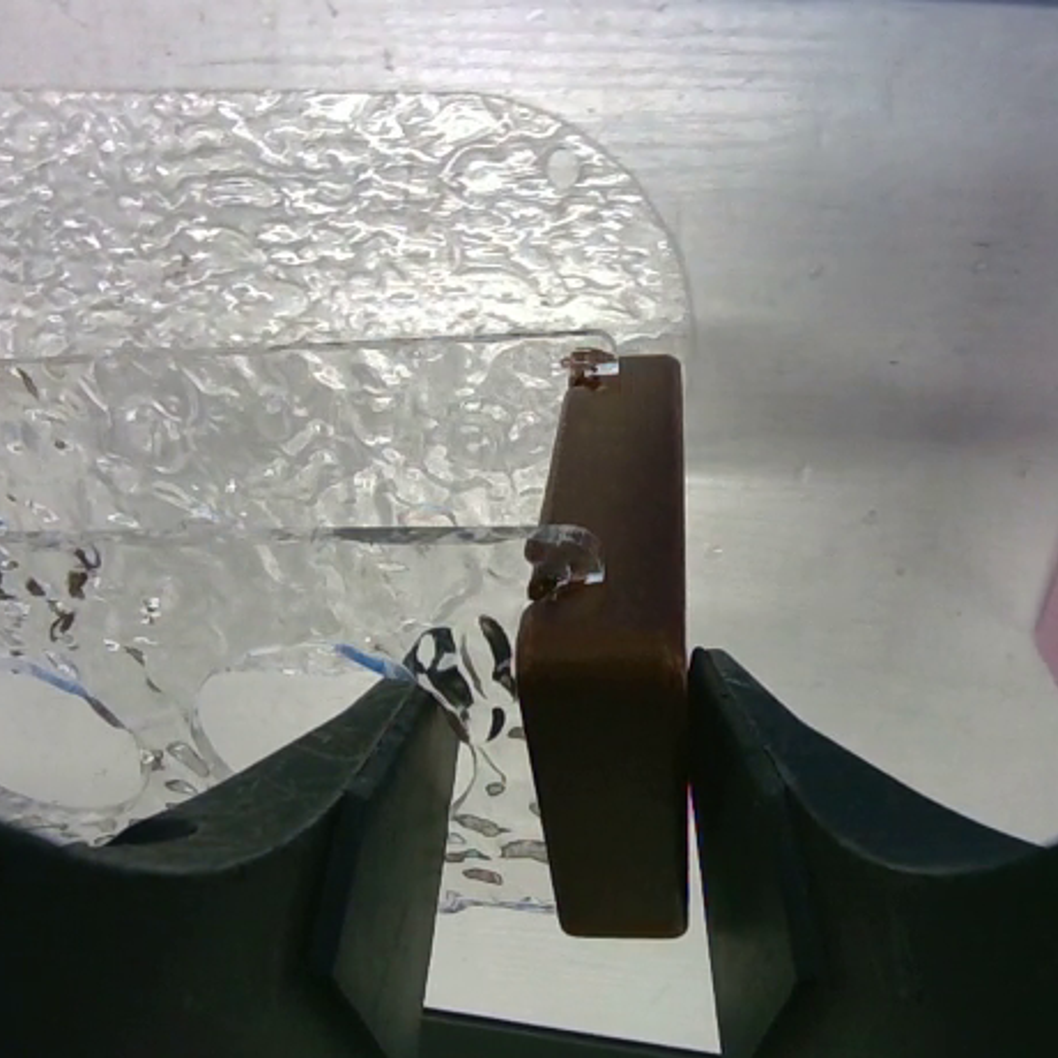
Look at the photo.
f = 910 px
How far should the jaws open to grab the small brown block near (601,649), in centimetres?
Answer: 1.9
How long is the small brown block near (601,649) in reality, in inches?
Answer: 3.4
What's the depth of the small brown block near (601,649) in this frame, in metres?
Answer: 0.103
